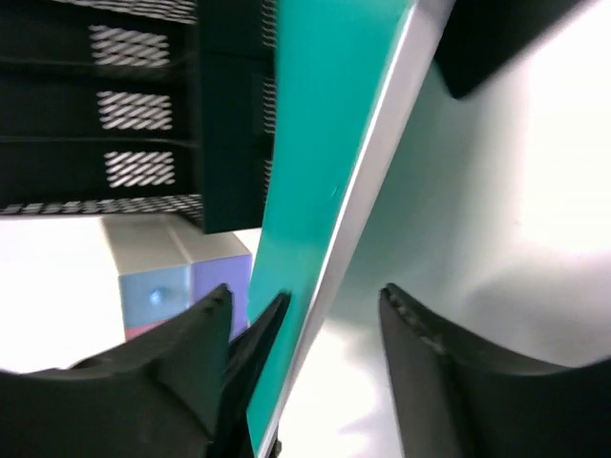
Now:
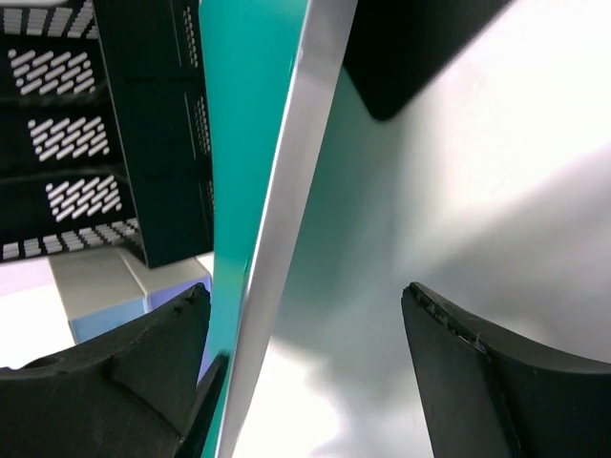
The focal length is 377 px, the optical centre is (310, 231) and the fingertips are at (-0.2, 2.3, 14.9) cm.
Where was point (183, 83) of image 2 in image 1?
[253, 63]
